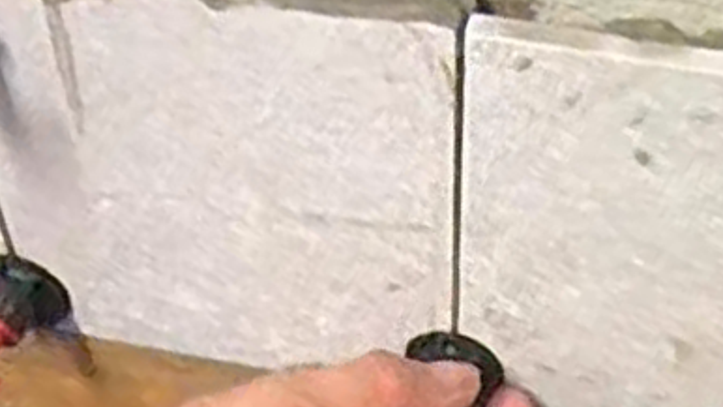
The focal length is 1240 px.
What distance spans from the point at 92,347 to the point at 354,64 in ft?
0.578

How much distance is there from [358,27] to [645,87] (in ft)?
0.246

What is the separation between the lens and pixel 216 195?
1.257 ft

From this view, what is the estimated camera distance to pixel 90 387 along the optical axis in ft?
1.554

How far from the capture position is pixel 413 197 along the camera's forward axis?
0.360m

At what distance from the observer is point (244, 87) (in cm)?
35.1

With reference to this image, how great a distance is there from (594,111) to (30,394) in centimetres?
27.0

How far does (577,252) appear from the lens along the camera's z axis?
35.6 centimetres

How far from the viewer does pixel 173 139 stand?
1.225 feet

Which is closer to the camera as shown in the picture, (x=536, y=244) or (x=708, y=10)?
(x=708, y=10)

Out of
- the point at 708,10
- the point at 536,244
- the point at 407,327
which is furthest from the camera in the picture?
the point at 407,327

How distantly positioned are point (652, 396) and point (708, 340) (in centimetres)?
3.4

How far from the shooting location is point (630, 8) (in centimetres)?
31.8

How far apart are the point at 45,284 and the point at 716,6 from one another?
0.246 metres

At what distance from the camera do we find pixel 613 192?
0.336 m

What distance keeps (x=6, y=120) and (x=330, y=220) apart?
10.2cm

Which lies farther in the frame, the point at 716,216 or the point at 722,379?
the point at 722,379

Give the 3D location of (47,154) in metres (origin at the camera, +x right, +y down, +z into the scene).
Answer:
(-0.096, -0.014, 0.394)

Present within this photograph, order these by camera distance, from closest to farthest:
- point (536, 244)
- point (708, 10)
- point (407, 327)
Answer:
point (708, 10) → point (536, 244) → point (407, 327)

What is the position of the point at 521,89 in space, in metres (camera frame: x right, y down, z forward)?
(0.042, -0.030, 0.322)

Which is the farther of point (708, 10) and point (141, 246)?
point (141, 246)

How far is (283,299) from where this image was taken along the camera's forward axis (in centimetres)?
40.4

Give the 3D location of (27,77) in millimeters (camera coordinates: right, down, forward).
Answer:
(-95, -35, 368)
